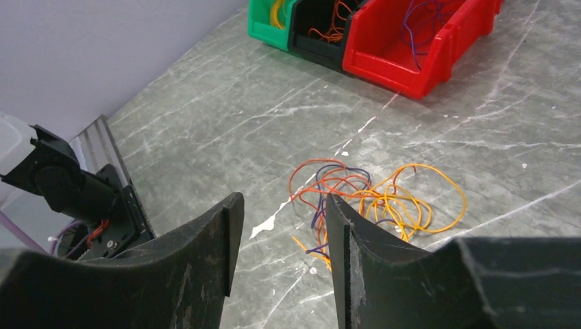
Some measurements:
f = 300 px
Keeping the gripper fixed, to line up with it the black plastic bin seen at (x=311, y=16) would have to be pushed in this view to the left.
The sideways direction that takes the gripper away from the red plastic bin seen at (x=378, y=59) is left.
